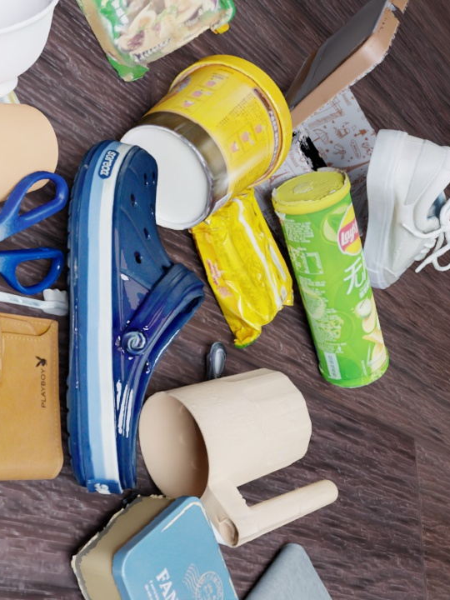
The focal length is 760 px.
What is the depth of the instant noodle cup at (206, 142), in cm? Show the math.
Edge pixels: (156, 201), (290, 113)
Actual size parallel to the image plane ≈ 13.3 cm
Apparent size = √((290 - 156)² + (201 - 113)²) = 160 px
Distance = focal length × actual size / apparent size = 760 × 13.3 / 160 = 63.2 cm
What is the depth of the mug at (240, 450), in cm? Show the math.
Edge pixels: (205, 380), (263, 535)
Actual size parallel to the image plane ≈ 12.2 cm
Apparent size = √((263 - 205)² + (535 - 380)²) = 165 px
Distance = focal length × actual size / apparent size = 760 × 12.2 / 165 = 56.2 cm
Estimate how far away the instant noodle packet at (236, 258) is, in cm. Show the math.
Edge pixels: (218, 208), (268, 324)
Actual size parallel to the image plane ≈ 11.6 cm
Apparent size = √((268 - 218)² + (324 - 208)²) = 126 px
Distance = focal length × actual size / apparent size = 760 × 11.6 / 126 = 70.0 cm
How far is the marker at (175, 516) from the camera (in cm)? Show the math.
Edge pixels: (145, 525), (226, 542)
Actual size parallel to the image plane ≈ 6.3 cm
Apparent size = √((226 - 145)² + (542 - 525)²) = 83 px
Distance = focal length × actual size / apparent size = 760 × 6.3 / 83 = 57.7 cm
